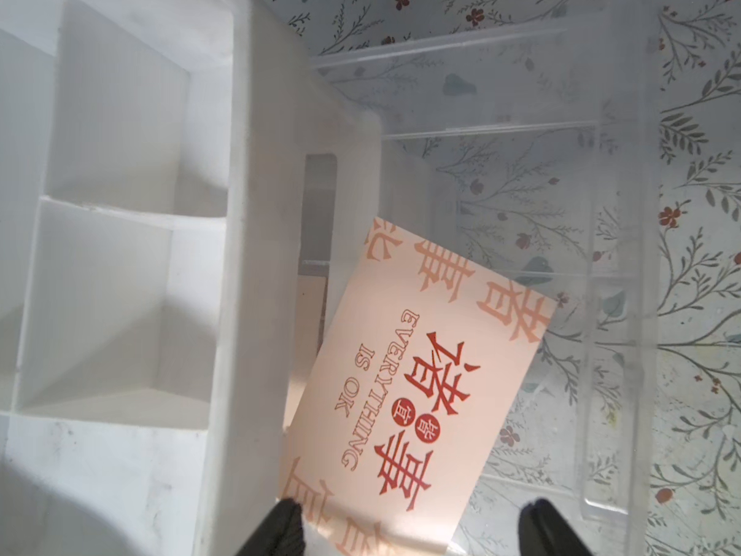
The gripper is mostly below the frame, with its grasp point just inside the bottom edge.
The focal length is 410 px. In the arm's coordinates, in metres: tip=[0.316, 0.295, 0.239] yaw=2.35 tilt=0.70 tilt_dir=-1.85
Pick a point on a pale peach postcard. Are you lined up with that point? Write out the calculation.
Pale peach postcard: pixel (433, 336)
Going straight down, the gripper lands at: (495, 449)
Error right in the picture ≈ -0.026 m
Error up in the picture ≈ 0.042 m
Picture right, in the arm's axes = (cos(yaw), sin(yaw)) = (cos(2.35), sin(2.35)) = (-0.703, 0.711)
Picture up, in the arm's axes = (-sin(yaw), cos(yaw)) = (-0.711, -0.703)
Move = error right × picture right + error up × picture up = -0.026 × (-0.703, 0.711) + 0.042 × (-0.711, -0.703) = (-0.012, -0.048) m
Goal = tip + move = (0.316, 0.295) + (-0.012, -0.048) = (0.304, 0.247) m
Length of the move = √((-0.012)² + (-0.048)²) = 0.049 m
Lined up (within 0.02 m)? 0.049 ≥ 0.02, so no
